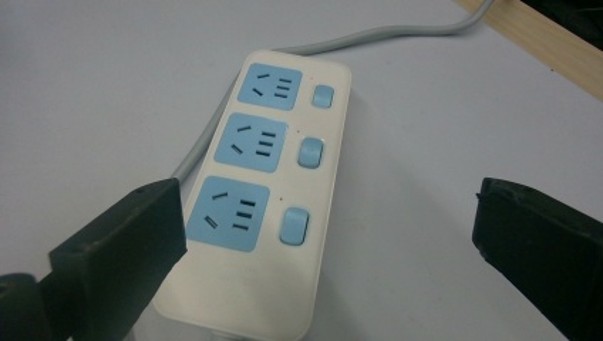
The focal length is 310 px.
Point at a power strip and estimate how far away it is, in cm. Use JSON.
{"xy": [238, 289], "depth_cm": 13.1}
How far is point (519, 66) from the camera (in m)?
0.24
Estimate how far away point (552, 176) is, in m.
0.20
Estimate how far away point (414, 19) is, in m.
0.27
